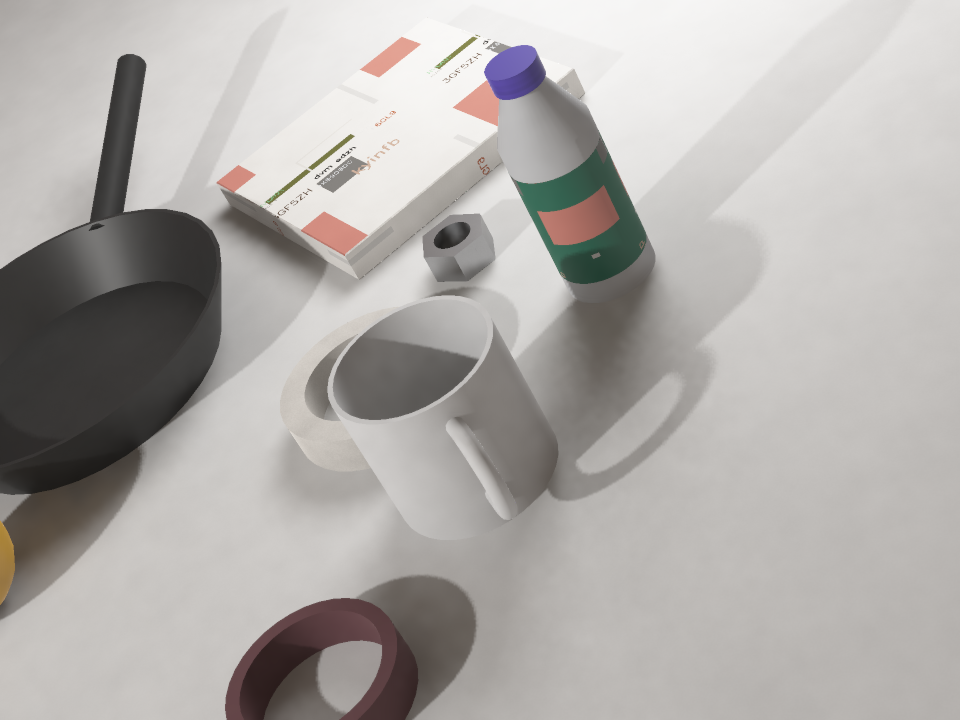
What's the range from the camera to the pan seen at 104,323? 1246 millimeters.
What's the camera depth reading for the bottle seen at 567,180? 993 millimeters.
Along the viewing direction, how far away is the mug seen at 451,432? 893 millimeters.
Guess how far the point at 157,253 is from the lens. 1251 millimeters.
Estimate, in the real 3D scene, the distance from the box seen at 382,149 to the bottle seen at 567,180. 263 millimeters.
